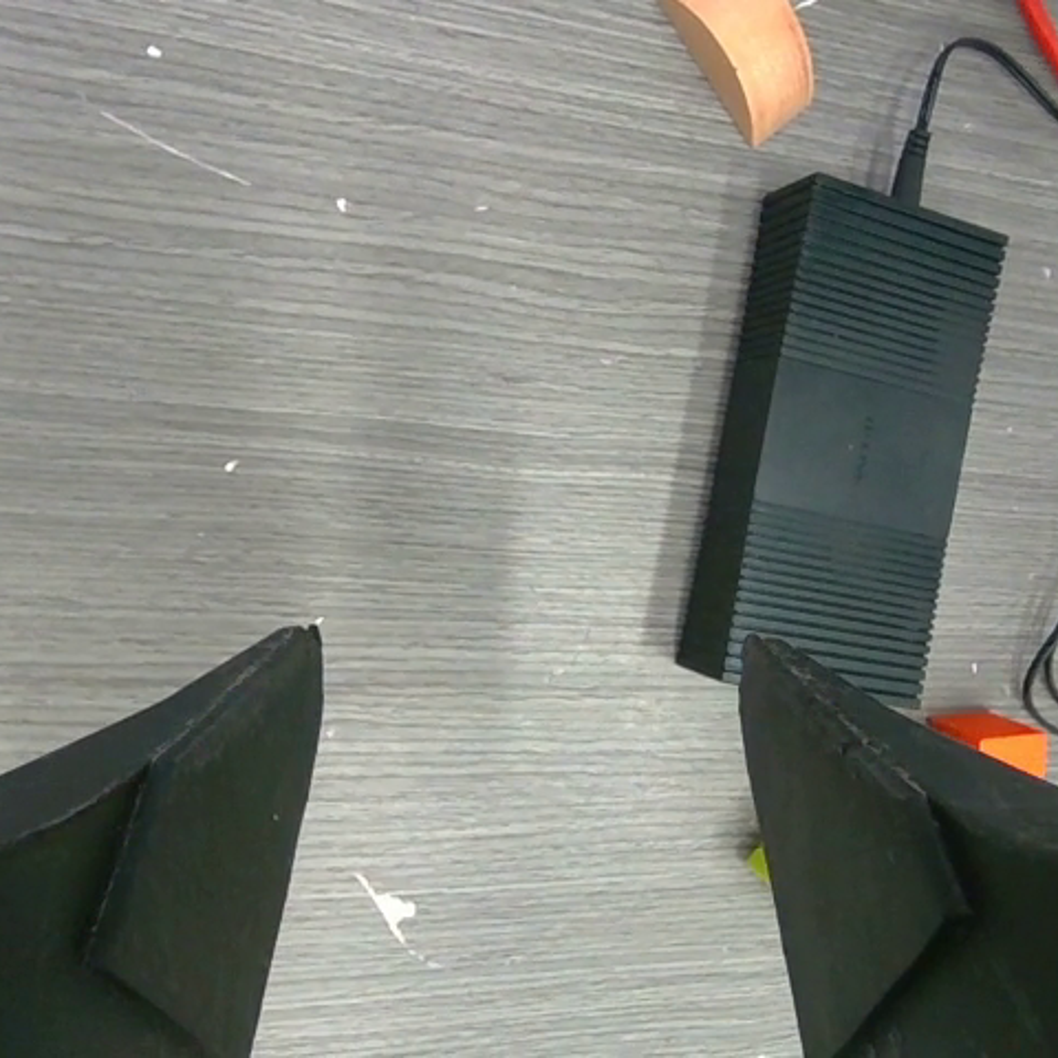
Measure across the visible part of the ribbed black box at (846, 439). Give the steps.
True size ≈ 6.8 cm
Edges: (727, 417), (958, 461)
Apparent size = √((958 − 727)² + (461 − 417)²) = 235 px
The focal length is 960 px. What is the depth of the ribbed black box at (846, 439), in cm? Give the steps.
Depth = focal length × true size ÷ apparent size = 960 × 6.8 ÷ 235 = 27.8 cm
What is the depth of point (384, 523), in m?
0.25
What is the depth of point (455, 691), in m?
0.26
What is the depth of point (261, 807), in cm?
11.8
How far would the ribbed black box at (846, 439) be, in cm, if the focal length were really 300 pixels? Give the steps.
Depth = focal length × true size ÷ apparent size = 300 × 6.8 ÷ 235 = 8.7 cm
